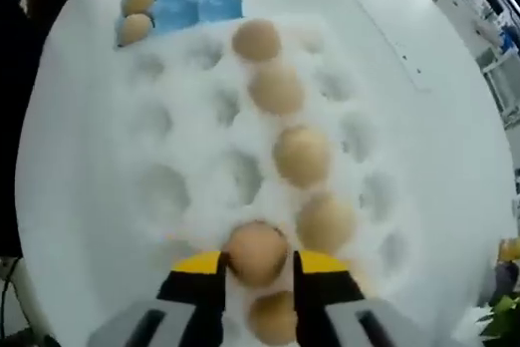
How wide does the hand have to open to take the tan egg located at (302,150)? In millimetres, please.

37 mm wide.

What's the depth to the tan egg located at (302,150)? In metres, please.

Roughly 0.132 m.

